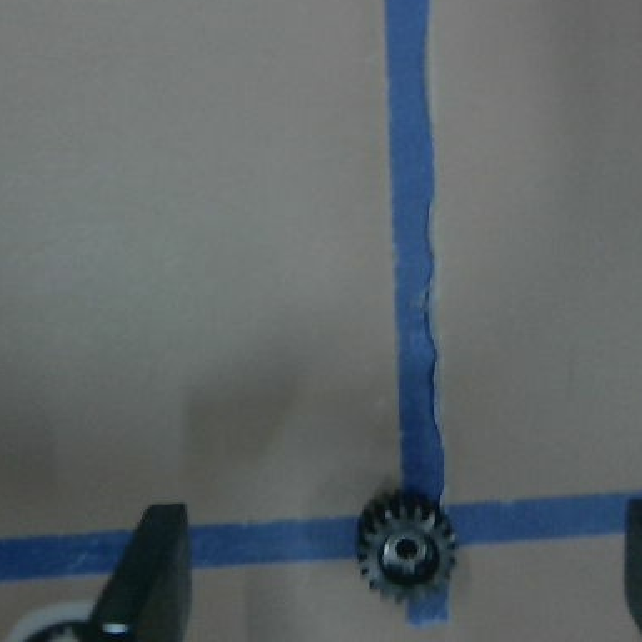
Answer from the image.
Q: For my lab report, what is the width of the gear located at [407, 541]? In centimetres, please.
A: 2.2 centimetres
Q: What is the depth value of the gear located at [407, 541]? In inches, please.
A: 6.9 inches
